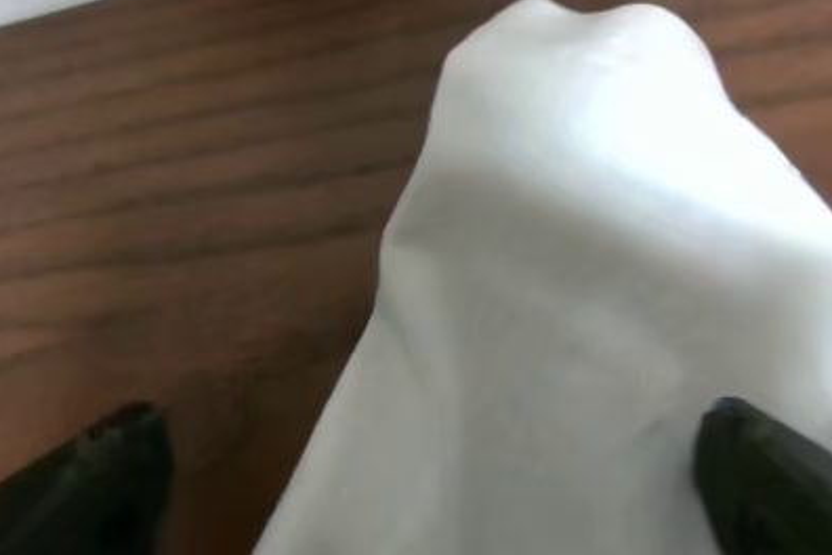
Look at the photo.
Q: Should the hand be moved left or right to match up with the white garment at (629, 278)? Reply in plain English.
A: Looks like right.
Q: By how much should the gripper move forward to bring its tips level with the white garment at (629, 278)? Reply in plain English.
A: 1.8 cm more.
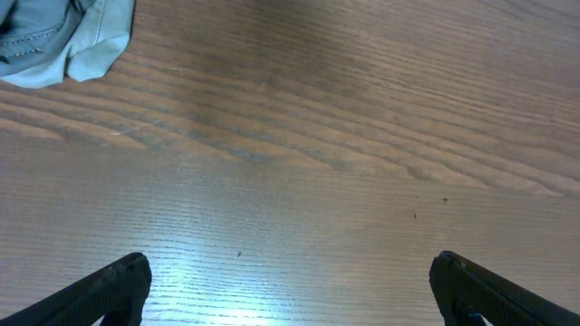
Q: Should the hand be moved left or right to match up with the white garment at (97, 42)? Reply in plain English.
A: Looks like left.
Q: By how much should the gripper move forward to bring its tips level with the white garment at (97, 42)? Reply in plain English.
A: 16.4 cm more.
